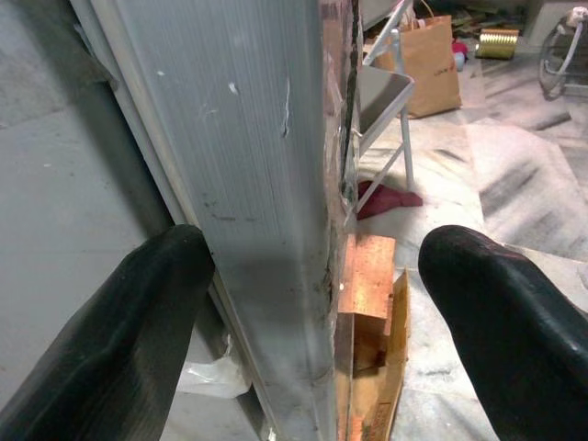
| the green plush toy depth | Green plush toy not found |
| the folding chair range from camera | 85 cm |
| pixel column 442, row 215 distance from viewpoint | 107 cm |
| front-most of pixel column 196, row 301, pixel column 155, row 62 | Pixel column 155, row 62 |
